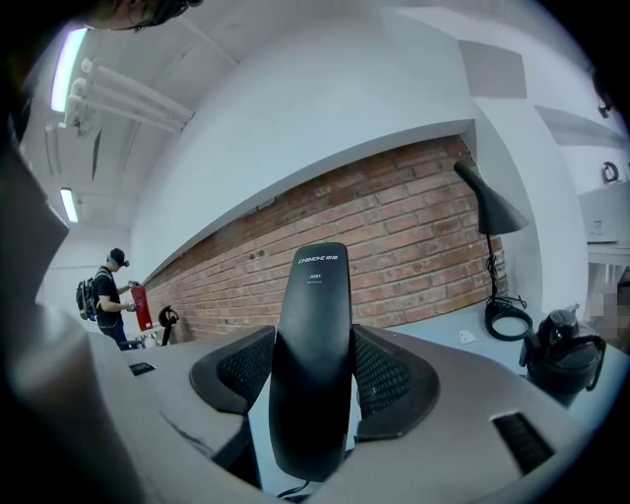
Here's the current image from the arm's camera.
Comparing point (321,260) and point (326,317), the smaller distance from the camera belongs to point (326,317).
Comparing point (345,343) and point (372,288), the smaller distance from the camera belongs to point (345,343).
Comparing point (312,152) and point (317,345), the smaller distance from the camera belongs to point (317,345).
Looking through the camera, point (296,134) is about 50.5 cm away.
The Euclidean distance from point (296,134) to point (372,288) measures 68.6 cm.
